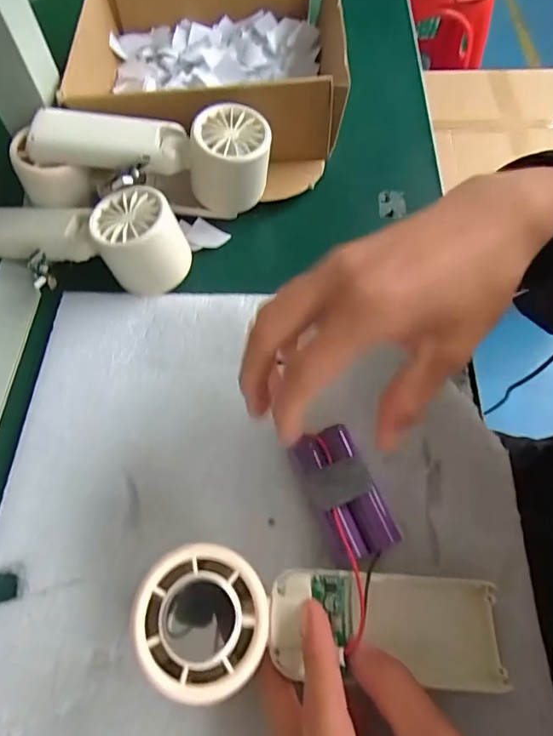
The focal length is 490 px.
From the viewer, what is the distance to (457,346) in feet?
0.688

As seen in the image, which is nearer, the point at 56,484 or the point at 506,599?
the point at 506,599

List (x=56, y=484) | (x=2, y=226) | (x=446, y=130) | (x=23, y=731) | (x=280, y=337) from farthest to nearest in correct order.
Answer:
(x=446, y=130) > (x=2, y=226) > (x=56, y=484) > (x=23, y=731) > (x=280, y=337)

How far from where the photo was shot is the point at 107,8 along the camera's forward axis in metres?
0.449

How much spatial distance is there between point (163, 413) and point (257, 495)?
0.076 metres

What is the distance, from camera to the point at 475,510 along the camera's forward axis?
27.7 centimetres

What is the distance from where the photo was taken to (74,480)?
28.5 cm

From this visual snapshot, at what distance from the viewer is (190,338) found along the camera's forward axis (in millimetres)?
319

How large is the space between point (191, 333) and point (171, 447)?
0.242ft

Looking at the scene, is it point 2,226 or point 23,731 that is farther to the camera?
point 2,226

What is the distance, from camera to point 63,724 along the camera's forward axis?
237 millimetres

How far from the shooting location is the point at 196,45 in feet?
1.457

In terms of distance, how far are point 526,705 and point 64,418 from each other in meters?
0.273

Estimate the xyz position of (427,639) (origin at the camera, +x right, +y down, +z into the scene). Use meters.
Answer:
(0.068, 0.122, 0.239)

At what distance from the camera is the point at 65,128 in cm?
32.0

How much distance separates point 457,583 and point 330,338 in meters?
0.140

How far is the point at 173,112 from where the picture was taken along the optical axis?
334 millimetres

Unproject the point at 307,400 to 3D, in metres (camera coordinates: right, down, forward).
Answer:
(0.012, 0.013, 0.207)

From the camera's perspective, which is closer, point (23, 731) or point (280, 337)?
point (280, 337)

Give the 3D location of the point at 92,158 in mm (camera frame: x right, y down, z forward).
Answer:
(-127, -145, 322)

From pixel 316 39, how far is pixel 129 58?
18.0cm

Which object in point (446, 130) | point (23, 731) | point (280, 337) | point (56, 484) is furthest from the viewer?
point (446, 130)

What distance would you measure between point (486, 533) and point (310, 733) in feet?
0.433
